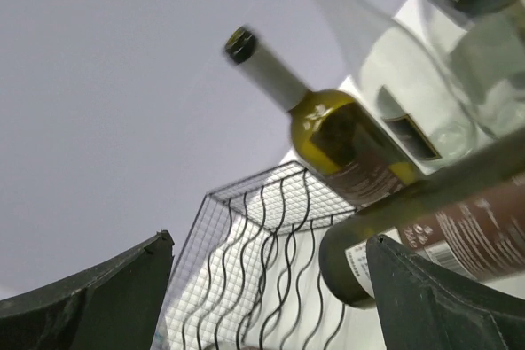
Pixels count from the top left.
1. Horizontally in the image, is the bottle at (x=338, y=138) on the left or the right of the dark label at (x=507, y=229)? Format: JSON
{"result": "left"}
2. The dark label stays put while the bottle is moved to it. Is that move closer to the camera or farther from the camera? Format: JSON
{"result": "closer"}
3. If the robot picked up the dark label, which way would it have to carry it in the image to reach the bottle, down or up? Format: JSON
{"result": "up"}
